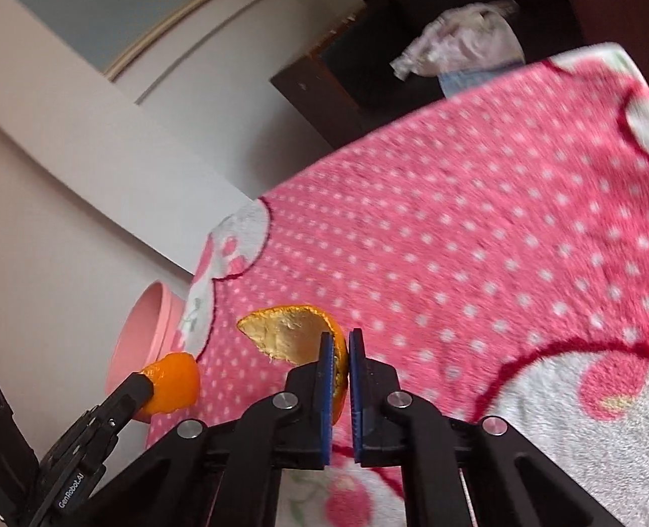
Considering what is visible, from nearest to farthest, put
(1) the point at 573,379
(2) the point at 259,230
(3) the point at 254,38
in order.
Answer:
(1) the point at 573,379, (2) the point at 259,230, (3) the point at 254,38

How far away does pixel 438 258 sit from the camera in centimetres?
16.8

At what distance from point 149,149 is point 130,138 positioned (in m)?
0.066

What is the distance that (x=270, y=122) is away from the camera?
1.119 metres

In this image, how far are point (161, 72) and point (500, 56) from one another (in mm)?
997

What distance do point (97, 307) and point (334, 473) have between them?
92.3 centimetres

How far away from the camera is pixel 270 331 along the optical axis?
153 millimetres

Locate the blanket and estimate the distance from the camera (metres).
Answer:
(489, 231), 0.153 metres

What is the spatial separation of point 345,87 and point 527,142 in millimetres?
613

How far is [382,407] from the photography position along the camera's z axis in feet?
0.257

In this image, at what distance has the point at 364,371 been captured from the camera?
0.309ft

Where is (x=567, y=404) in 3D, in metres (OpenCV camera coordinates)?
(0.096, 0.057, 0.085)

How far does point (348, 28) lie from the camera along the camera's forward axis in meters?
0.635

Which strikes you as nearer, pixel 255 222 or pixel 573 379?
pixel 573 379

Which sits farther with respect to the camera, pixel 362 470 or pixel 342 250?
pixel 342 250

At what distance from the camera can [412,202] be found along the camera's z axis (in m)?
0.204

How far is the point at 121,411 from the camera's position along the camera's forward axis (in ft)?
0.471

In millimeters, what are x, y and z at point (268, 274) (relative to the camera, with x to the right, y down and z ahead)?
(-51, 10, 279)
